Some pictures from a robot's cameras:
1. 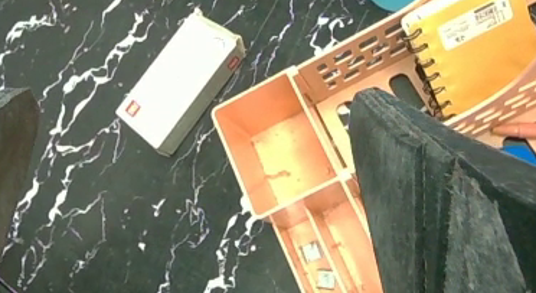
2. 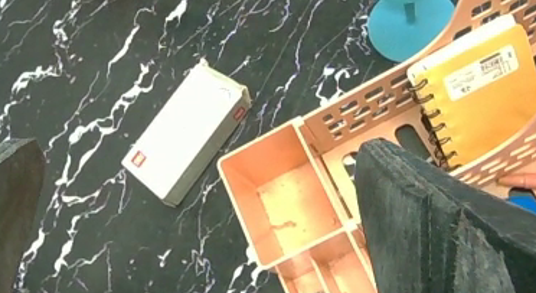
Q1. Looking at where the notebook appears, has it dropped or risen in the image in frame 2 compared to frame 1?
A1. dropped

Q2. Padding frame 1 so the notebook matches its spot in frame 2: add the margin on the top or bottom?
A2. top

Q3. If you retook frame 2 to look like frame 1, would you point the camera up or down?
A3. down

